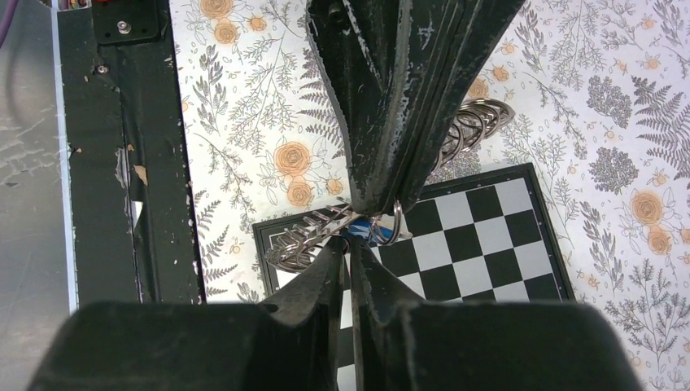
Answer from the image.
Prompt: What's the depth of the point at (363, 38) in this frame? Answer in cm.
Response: I'd say 11.2 cm.

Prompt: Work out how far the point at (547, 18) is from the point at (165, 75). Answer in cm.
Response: I get 48.2 cm.

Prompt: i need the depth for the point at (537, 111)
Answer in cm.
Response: Roughly 43.0 cm.

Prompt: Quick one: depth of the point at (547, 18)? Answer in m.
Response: Its depth is about 0.454 m.

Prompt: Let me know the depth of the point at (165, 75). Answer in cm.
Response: About 40.3 cm.

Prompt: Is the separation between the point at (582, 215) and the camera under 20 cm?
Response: no

